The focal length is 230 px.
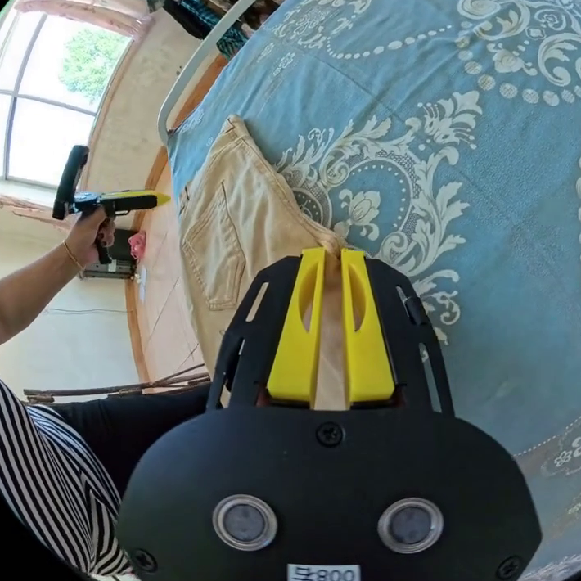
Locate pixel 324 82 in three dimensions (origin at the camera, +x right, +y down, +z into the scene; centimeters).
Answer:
(3.1, -25.4, 20.8)

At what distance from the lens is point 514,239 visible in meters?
0.107

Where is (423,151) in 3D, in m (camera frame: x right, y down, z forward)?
(0.107, -0.113, 0.146)

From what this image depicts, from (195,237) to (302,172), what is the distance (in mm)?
187

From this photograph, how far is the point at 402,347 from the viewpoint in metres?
0.069

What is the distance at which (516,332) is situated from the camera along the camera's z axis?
10.9cm

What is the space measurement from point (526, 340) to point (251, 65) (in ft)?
1.921

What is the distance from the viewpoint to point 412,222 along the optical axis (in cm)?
15.9

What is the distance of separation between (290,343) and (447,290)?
0.133m

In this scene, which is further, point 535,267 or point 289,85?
point 289,85

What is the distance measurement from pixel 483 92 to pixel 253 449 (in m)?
0.263

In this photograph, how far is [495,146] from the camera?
0.341 ft

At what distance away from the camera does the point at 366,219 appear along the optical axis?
0.614 ft

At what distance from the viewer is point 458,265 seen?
137mm

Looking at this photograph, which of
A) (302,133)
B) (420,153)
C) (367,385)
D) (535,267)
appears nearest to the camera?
(367,385)

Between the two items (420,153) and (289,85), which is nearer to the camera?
(420,153)

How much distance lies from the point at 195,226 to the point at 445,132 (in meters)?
0.334

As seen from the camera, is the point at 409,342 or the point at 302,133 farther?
the point at 302,133

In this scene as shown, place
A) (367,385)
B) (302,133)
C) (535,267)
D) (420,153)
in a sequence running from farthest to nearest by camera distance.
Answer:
(302,133) > (420,153) > (535,267) > (367,385)

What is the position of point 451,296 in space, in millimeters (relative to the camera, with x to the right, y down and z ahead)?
(116, 8, 143)

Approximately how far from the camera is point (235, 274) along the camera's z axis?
27.3 cm

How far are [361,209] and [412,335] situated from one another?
0.486 feet

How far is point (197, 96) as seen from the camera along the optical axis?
167.3cm
